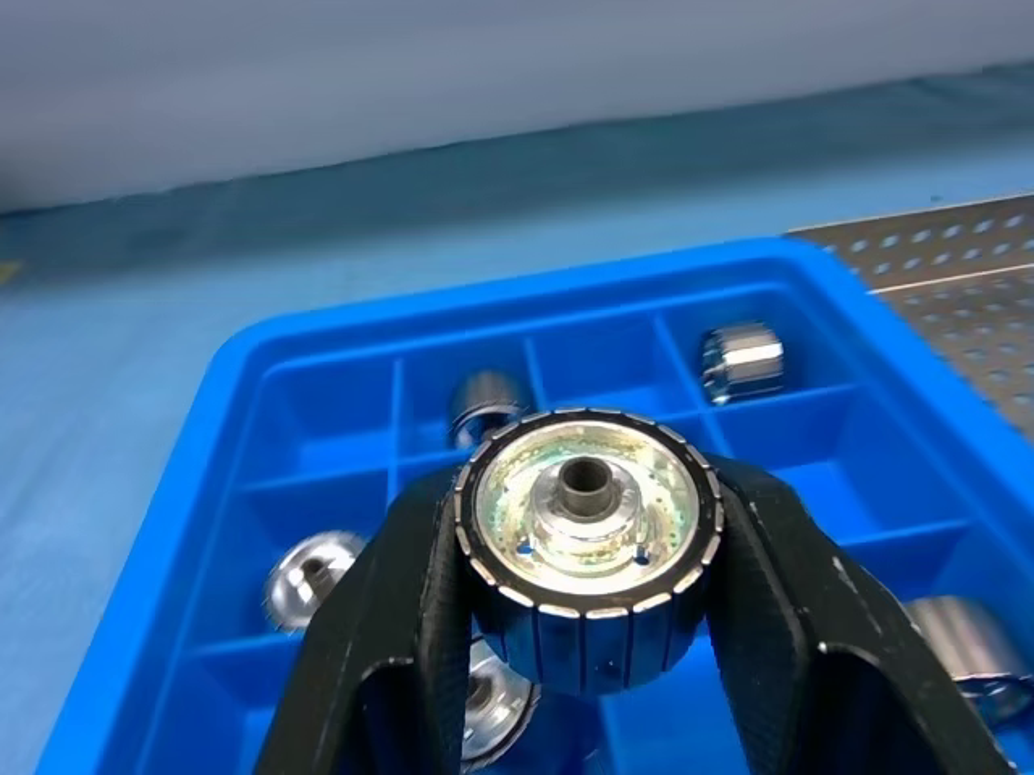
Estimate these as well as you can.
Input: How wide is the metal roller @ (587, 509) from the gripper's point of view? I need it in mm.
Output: 34 millimetres
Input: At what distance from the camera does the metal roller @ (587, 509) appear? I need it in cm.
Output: 8.6 centimetres
